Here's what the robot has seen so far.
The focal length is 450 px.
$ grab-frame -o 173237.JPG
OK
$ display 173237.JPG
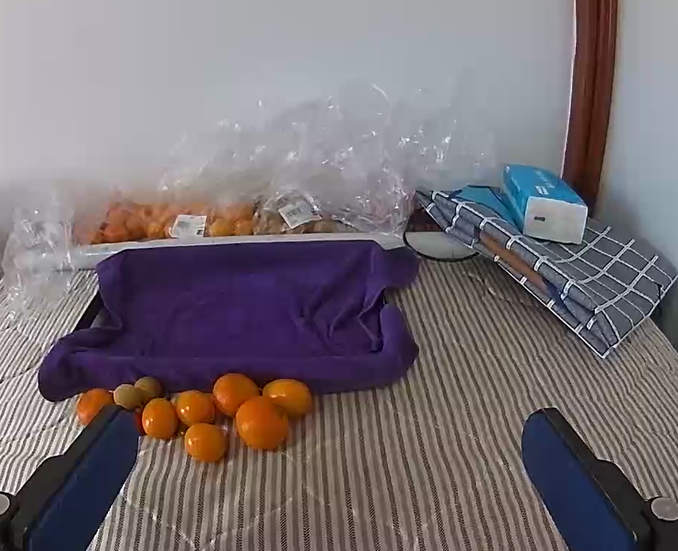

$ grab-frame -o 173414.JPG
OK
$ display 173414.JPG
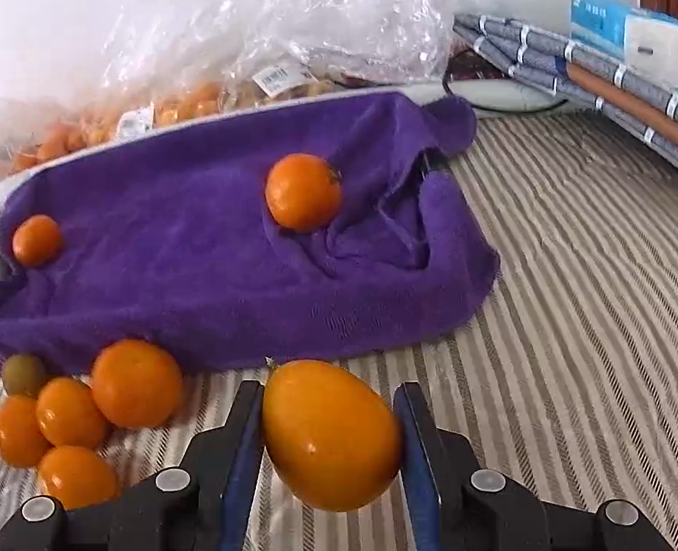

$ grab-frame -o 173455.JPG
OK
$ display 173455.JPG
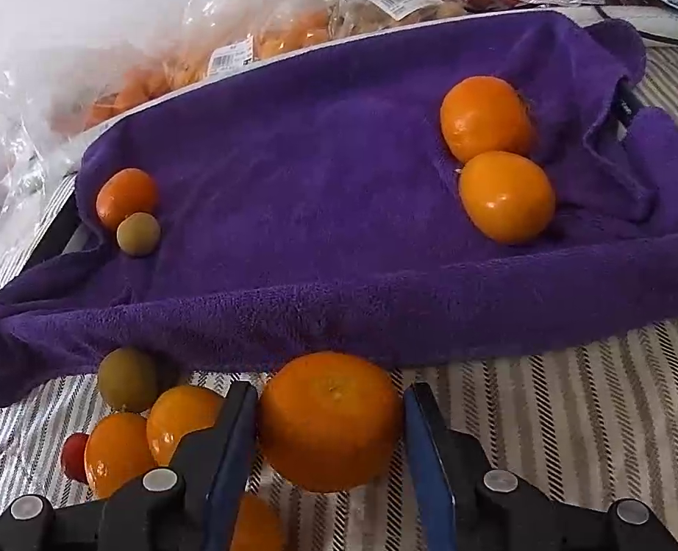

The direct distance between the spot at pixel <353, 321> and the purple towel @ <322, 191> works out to 10.2 centimeters.
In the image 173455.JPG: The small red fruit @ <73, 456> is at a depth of 14.5 centimeters.
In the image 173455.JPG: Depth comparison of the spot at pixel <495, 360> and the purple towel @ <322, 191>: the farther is the purple towel @ <322, 191>.
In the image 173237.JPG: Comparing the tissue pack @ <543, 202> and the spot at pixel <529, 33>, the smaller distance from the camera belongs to the tissue pack @ <543, 202>.
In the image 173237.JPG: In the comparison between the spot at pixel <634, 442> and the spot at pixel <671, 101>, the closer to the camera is the spot at pixel <634, 442>.
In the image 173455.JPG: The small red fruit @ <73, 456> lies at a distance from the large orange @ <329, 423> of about 11.7 centimeters.
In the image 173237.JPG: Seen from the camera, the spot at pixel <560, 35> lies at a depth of 60.6 centimeters.
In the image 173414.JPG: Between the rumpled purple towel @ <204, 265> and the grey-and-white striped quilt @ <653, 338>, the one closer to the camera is the grey-and-white striped quilt.
